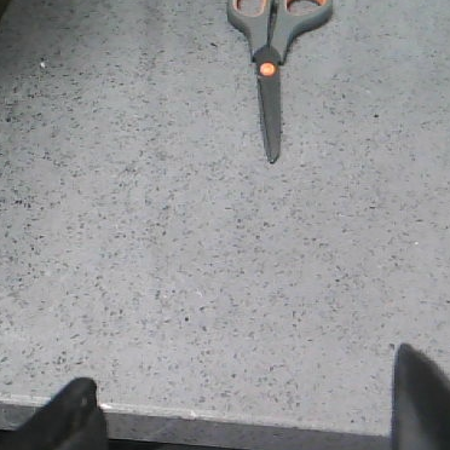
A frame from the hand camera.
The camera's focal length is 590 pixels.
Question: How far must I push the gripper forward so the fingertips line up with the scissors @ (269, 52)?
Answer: 0.336m

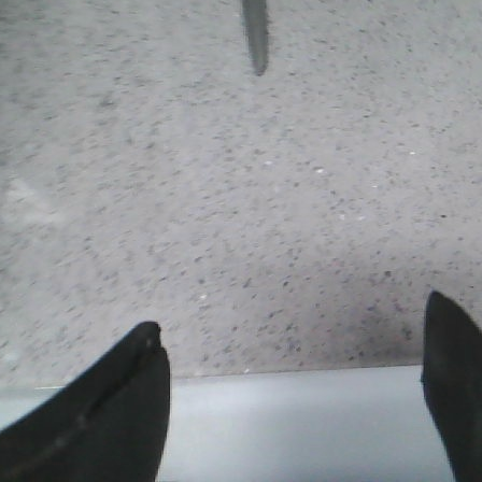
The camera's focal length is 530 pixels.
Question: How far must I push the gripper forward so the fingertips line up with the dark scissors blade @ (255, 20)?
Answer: 0.236m

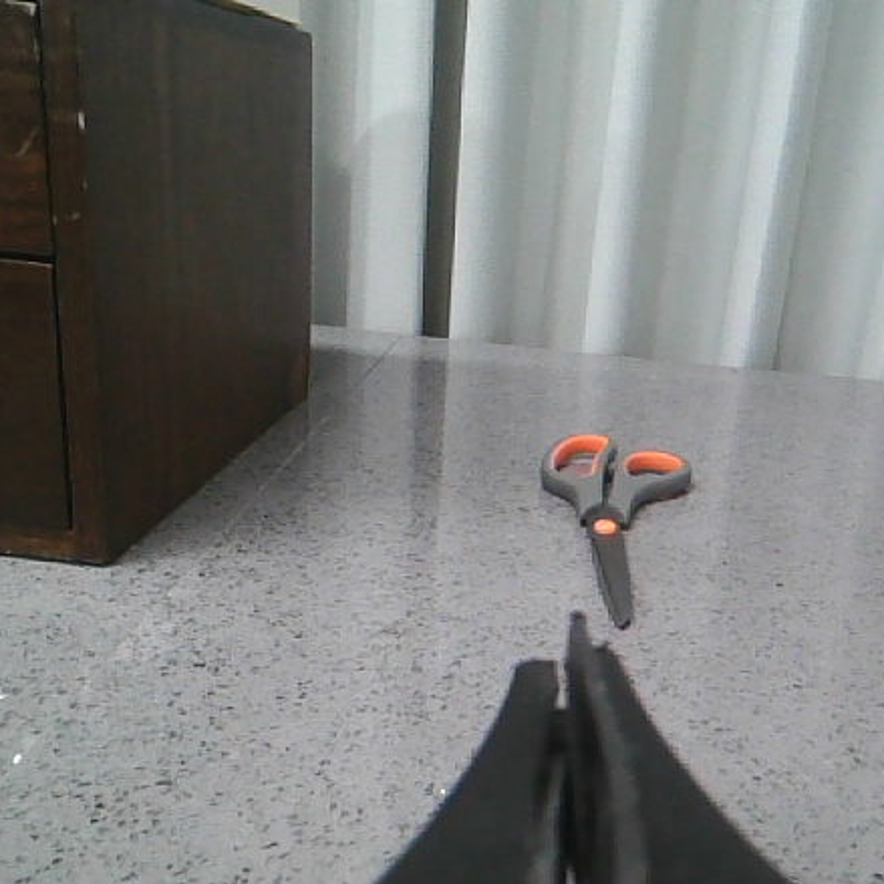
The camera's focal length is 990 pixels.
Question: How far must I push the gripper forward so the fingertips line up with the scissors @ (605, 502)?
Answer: 0.341m

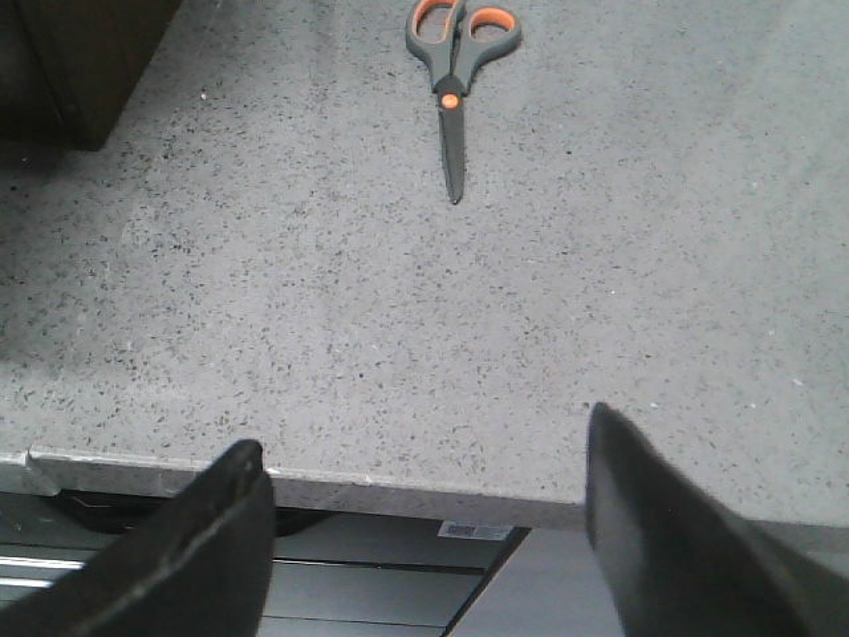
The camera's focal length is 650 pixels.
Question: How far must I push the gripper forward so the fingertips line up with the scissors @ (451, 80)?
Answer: 0.339m

